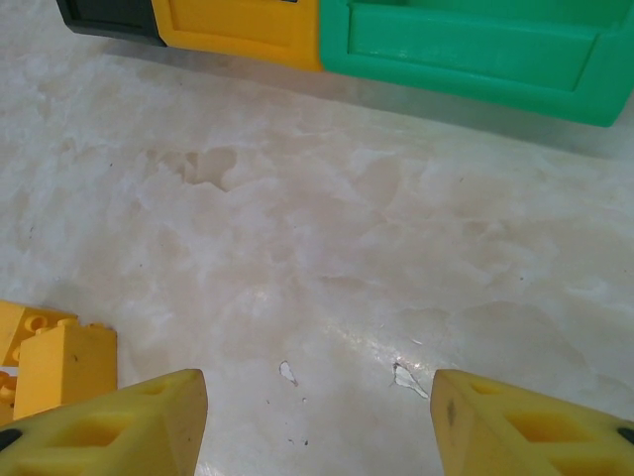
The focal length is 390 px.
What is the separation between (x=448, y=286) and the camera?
159 millimetres

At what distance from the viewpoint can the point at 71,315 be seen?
0.23m

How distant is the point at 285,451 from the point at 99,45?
35.2cm

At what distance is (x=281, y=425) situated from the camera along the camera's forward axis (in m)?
0.17

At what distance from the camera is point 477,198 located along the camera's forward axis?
0.543 ft

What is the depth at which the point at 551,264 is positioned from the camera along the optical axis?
0.481 feet

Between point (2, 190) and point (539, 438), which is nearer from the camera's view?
point (539, 438)

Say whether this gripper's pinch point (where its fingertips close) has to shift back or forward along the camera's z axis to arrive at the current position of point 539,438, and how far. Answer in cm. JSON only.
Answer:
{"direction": "back", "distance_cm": 2.2}

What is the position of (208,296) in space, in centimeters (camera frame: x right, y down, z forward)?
(-5.6, 2.8, 20.3)

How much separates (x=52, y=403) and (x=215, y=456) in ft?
0.26

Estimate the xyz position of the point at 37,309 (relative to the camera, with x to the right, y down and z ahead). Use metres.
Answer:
(-0.155, 0.037, 0.214)

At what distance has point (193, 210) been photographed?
0.742 ft

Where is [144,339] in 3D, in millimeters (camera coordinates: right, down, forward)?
(-94, 53, 210)

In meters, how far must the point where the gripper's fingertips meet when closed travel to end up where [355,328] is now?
0.08

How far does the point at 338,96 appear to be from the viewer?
212 mm

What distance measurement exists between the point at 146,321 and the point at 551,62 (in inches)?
8.62

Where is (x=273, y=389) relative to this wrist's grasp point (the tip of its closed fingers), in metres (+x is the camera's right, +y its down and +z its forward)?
(-0.020, 0.030, 0.080)

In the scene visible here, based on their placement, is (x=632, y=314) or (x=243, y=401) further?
(x=243, y=401)

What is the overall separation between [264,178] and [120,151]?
0.13 m

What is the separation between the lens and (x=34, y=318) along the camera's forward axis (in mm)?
208

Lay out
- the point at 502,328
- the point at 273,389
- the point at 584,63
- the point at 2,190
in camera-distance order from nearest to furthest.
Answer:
the point at 584,63, the point at 502,328, the point at 273,389, the point at 2,190

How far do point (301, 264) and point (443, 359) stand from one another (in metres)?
0.08

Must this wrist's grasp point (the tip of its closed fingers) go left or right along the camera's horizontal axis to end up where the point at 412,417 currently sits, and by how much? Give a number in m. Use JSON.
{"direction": "right", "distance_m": 0.036}

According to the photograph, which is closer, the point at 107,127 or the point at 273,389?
the point at 273,389

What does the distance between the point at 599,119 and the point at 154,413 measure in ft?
0.52

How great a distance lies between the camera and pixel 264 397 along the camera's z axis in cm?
17.4

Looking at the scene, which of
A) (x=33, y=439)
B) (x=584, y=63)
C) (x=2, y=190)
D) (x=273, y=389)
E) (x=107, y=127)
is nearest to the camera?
(x=33, y=439)
